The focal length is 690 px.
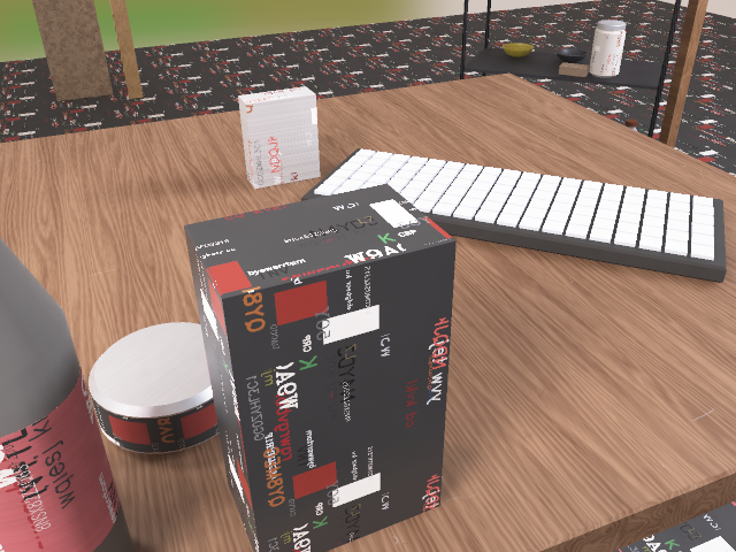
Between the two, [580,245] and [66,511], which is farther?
[580,245]

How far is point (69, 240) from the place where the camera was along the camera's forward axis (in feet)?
1.967

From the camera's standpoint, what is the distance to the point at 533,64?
1.946 metres

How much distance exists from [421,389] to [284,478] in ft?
0.229

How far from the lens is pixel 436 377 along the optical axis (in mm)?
305

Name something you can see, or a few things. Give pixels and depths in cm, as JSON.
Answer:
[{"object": "can", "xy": [155, 390], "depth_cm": 37.9}, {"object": "box", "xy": [280, 136], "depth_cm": 66.8}, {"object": "keyboard", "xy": [550, 212], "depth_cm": 59.7}]

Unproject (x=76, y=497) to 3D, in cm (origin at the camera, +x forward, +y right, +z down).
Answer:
(27.0, -11.4, 8.6)

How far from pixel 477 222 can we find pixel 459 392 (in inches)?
8.01

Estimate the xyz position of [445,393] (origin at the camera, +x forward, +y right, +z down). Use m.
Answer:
(0.312, 0.035, 0.053)

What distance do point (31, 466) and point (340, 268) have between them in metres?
0.132

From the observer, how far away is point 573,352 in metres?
0.459

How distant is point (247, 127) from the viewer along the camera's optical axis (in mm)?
652

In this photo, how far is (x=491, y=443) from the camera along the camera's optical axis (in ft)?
1.279

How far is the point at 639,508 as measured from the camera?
35.1 cm

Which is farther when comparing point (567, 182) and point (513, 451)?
point (567, 182)

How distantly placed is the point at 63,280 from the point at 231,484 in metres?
0.278

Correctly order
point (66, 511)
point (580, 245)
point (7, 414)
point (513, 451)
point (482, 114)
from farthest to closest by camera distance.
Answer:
point (482, 114) > point (580, 245) > point (513, 451) > point (66, 511) > point (7, 414)

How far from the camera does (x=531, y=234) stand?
1.869 feet
